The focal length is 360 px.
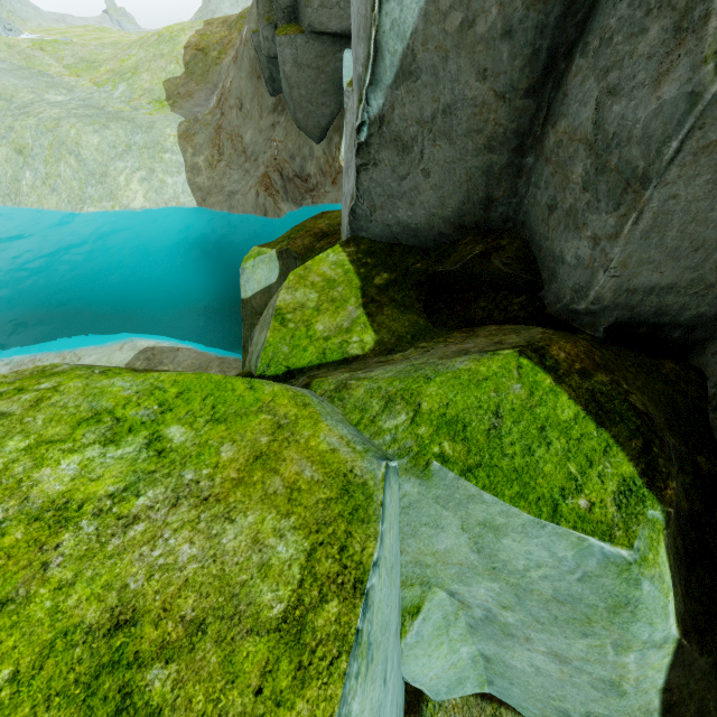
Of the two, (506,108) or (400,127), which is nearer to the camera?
(506,108)

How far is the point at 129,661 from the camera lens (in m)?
1.14

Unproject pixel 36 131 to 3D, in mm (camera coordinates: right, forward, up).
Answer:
(-21212, 23609, 14940)

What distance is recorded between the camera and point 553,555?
7.02 ft

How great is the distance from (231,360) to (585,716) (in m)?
13.7

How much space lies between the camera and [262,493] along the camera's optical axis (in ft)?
5.41

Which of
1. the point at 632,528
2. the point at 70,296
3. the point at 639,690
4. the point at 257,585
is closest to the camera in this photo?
the point at 257,585

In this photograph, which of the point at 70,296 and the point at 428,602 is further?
the point at 70,296

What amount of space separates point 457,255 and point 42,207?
3031cm

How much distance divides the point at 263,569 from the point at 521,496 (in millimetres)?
1567

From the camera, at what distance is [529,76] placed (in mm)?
3713

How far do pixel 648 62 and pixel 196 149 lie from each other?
2742 cm

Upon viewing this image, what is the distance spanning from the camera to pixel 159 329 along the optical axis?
875 inches

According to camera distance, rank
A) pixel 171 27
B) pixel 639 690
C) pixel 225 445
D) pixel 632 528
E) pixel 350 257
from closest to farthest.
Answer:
1. pixel 225 445
2. pixel 632 528
3. pixel 639 690
4. pixel 350 257
5. pixel 171 27

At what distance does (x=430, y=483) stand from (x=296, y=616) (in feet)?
4.29

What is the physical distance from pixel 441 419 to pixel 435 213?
3823 mm

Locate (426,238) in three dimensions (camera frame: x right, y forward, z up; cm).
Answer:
(107, 566, 190)

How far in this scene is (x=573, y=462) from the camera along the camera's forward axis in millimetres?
2312

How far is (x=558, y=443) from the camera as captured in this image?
2.39 metres

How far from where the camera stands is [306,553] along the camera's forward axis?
142 cm

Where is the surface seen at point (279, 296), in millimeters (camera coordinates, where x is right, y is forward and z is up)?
(-1213, 5508, 955)

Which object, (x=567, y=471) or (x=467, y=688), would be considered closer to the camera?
(x=567, y=471)

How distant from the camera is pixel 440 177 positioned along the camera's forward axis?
15.8ft
